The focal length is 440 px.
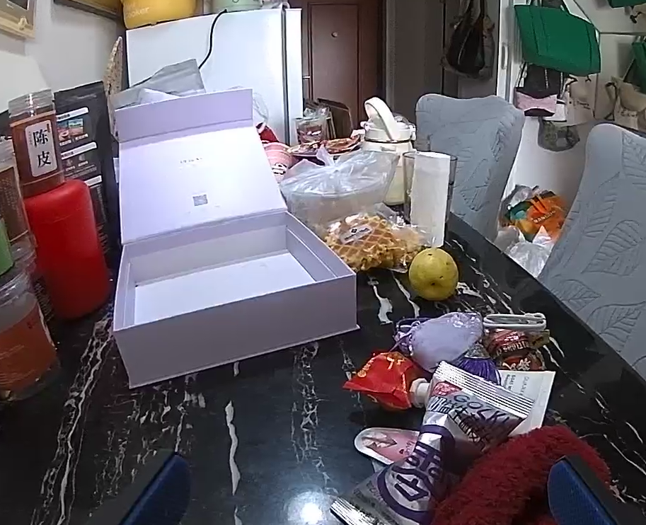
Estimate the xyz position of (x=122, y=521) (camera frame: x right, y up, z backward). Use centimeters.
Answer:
(-4.3, -5.1, -7.2)

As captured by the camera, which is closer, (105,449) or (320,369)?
(105,449)

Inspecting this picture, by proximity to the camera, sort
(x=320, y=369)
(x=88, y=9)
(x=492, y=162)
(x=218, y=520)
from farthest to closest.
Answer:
(x=88, y=9), (x=492, y=162), (x=320, y=369), (x=218, y=520)

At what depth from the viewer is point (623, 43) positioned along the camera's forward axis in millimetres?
1837

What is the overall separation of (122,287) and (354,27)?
4022 mm

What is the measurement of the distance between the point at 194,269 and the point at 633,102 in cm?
254.3

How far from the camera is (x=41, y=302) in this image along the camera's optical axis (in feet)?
1.316

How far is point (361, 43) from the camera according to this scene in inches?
148.60

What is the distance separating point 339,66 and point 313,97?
15.44 inches

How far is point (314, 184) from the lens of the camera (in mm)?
562

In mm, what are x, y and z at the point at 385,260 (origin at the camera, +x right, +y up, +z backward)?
(73, 3, -506)

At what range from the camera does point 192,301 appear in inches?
18.77

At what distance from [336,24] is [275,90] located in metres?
3.051

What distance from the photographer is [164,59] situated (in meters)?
1.092

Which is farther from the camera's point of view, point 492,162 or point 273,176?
point 492,162

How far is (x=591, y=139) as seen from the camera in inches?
26.50

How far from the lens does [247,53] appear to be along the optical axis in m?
1.136

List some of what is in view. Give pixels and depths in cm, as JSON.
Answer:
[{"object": "pear", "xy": [433, 272], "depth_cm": 43.0}, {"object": "red canister", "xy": [60, 246], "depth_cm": 42.8}, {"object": "lilac pouch", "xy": [442, 338], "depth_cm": 31.7}, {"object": "open empty white box", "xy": [226, 281], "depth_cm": 51.3}, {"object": "fluffy dark red scrunchie", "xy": [499, 511], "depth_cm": 16.7}, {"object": "black marble table", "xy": [240, 416], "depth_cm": 31.2}]
